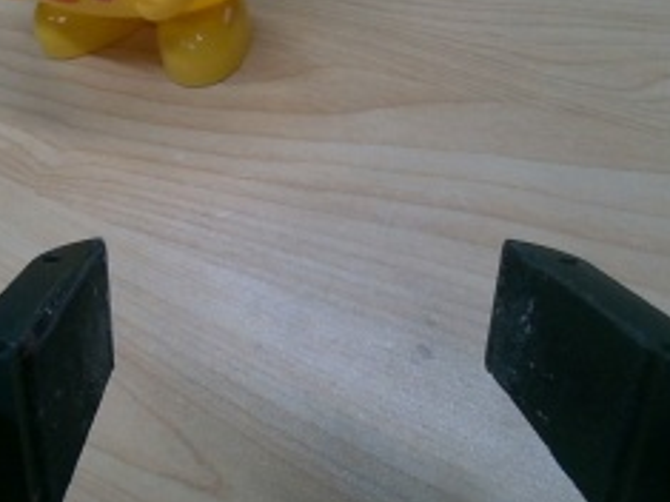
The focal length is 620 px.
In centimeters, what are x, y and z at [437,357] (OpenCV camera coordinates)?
(2.3, 2.4, 14.4)

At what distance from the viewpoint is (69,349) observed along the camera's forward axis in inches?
3.10

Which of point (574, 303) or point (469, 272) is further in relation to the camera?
point (469, 272)

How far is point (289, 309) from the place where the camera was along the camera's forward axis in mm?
154

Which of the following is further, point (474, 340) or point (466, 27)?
point (466, 27)

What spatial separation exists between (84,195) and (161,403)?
0.250 feet

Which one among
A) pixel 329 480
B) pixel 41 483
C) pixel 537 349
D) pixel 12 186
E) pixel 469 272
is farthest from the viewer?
pixel 12 186

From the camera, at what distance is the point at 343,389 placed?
0.141m

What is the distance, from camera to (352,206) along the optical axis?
17.1 centimetres

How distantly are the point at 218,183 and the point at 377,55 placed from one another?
0.236ft

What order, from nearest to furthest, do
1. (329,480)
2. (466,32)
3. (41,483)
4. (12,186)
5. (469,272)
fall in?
(41,483) → (329,480) → (469,272) → (12,186) → (466,32)

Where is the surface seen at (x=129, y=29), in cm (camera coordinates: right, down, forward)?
(-7.9, -8.5, 22.9)

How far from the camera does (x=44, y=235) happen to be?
0.173 meters

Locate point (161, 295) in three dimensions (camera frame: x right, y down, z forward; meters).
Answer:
(-0.046, 0.012, 0.159)

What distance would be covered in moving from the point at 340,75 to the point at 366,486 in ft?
0.429

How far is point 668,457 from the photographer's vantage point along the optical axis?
76 millimetres

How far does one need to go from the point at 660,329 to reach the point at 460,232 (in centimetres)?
8.8

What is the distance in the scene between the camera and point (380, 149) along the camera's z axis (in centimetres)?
18.4

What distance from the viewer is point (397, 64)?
206mm

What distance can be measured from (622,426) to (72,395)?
6.8cm

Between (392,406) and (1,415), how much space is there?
0.090 meters

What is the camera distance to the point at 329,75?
206 mm

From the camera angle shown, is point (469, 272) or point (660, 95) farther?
point (660, 95)
